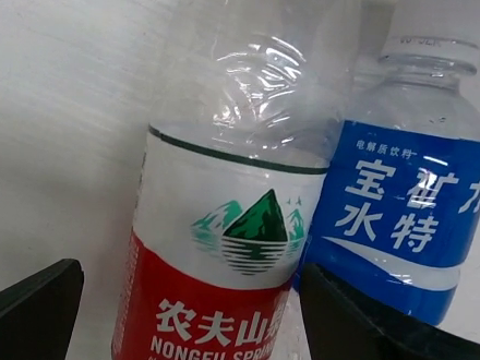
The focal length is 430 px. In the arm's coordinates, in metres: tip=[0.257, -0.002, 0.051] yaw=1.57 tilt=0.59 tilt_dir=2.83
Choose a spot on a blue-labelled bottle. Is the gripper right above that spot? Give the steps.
Blue-labelled bottle: pixel (409, 177)
Where the gripper would land: (188, 270)
Offset right in the image ≈ 0.069 m
Offset up in the image ≈ 0.034 m
Image right, in the arm's axes = (cos(yaw), sin(yaw)) = (cos(1.57), sin(1.57)) = (0.001, 1.000)
Image up, in the arm's axes = (-sin(yaw), cos(yaw)) = (-1.000, 0.001)
Move = offset right · image right + offset up · image up = 0.069 · (0.001, 1.000) + 0.034 · (-1.000, 0.001) = (-0.034, 0.069) m
New position = tip + move = (0.257, -0.002) + (-0.034, 0.069) = (0.223, 0.067) m
Distance to move = √((-0.034)² + 0.069²) = 0.077 m
Lined up (within 0.02 m)? 0.077 ≥ 0.02, so no
